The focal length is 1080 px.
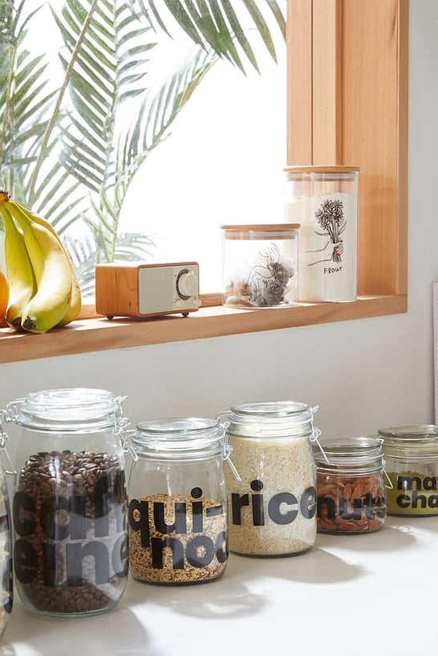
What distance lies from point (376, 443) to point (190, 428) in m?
0.33

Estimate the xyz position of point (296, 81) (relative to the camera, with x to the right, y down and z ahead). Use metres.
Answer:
(0.13, -0.40, 1.78)

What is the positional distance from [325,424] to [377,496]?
0.85 feet

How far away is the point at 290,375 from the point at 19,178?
0.47m

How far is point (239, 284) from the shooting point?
1544 mm

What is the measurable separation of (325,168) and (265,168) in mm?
192

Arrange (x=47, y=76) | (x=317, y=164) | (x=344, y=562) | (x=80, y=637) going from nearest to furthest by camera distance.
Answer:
(x=80, y=637), (x=344, y=562), (x=47, y=76), (x=317, y=164)

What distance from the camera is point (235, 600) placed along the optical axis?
1.11 metres

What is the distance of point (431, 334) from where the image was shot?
178cm

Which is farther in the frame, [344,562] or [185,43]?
[185,43]

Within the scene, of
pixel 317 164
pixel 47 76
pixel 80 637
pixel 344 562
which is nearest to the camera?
pixel 80 637

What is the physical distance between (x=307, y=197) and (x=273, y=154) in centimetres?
20

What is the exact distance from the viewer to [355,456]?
53.6 inches

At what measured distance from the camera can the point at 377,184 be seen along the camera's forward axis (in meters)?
1.72

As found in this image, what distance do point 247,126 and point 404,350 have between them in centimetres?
44

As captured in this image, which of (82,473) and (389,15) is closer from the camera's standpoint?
(82,473)

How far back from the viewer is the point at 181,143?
1637mm

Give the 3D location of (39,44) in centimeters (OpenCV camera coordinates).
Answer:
(-24, -38, 146)

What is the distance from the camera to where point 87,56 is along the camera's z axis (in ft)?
4.96

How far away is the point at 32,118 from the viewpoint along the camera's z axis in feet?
4.79

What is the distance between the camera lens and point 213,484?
118cm

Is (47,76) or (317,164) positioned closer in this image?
(47,76)

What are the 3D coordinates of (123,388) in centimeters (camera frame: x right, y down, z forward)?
(-12, 8, 135)
